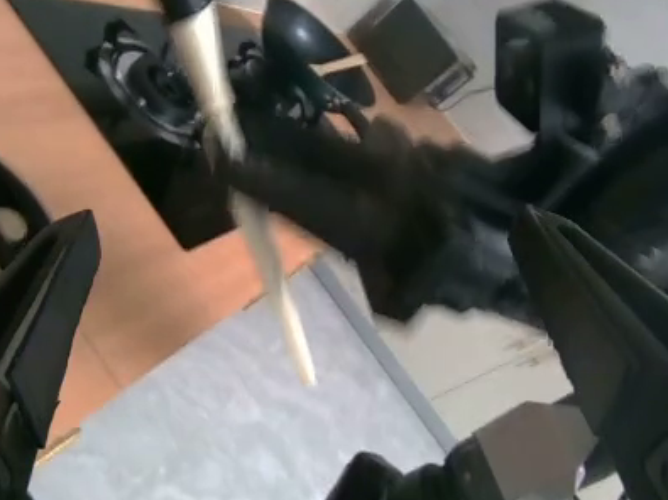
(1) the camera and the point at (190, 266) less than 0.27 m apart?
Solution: Nope.
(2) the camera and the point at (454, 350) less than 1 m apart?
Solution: Nope.
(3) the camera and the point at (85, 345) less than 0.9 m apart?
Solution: Yep.
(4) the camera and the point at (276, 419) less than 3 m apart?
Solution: Yep.
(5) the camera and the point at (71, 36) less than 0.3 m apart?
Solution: Nope.
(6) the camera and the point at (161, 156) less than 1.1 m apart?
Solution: Yep.
